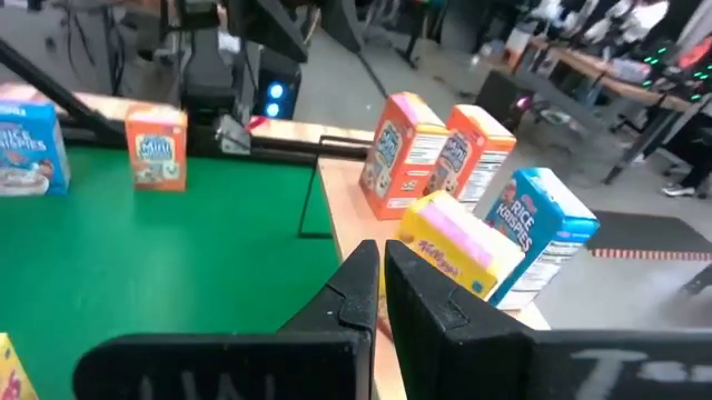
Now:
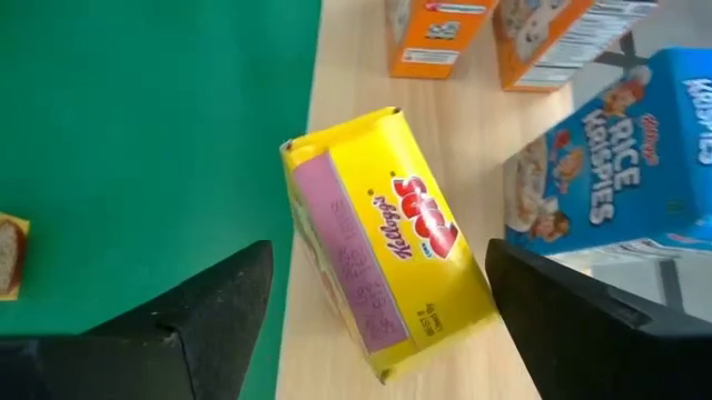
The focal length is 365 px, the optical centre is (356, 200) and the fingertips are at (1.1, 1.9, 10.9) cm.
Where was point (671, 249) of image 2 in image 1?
[564, 245]
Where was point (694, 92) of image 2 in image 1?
[535, 181]
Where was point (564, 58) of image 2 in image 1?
[469, 195]
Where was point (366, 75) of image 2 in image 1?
[364, 220]
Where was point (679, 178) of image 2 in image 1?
[548, 210]
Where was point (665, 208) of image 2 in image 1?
[550, 224]
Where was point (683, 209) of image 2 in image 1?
[555, 219]
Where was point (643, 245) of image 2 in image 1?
[551, 246]
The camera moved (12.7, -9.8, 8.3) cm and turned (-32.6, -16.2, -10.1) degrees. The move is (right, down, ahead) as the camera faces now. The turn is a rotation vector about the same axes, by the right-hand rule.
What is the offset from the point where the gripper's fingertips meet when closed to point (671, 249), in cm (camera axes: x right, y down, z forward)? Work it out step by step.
Match in image 1: (564, 245)
Lens distortion: small
With the camera's turn undone = (564, 245) rotated by (32.6, 16.2, 10.1) degrees = (764, 71)
Disparity in y = 71 - 249 = -178 px
Pixels from centre = 71 - 200 = -129 px
Depth = (focal length * move down - pixels from centre * move ahead) / disparity = (365 * (-9.8) - (-129) * 8.3) / (-178) = (-3577 - (-1070.7)) / (-178) = -2506.3 / (-178) = 14.1 cm
Right of the camera: about 12.4 cm
Down from the camera: about 1.9 cm
Offset = (right, down, depth) - fingertips = (12.4, 1.9, 14.1) - (1.1, 1.9, 10.9) = (11.3, 0.0, 3.2) cm
Would closing now pinch that exact spot? no
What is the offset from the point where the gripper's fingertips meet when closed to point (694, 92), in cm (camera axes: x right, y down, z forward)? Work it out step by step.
Match in image 1: (535, 181)
Lens distortion: small
With the camera's turn undone = (535, 181) rotated by (32.6, 16.2, 10.1) degrees = (780, -33)
Disparity in y = -33 - 92 = -125 px
Pixels from centre = -33 - 200 = -233 px
Depth = (focal length * move down - pixels from centre * move ahead) / disparity = (365 * (-9.8) - (-233) * 8.3) / (-125) = (-3577 - (-1933.9)) / (-125) = -1643.1 / (-125) = 13.1 cm
Right of the camera: about 12.3 cm
Down from the camera: about -3.9 cm
Offset = (right, down, depth) - fingertips = (12.3, -3.9, 13.1) - (1.1, 1.9, 10.9) = (11.2, -5.8, 2.2) cm
Would closing now pinch that exact spot? no
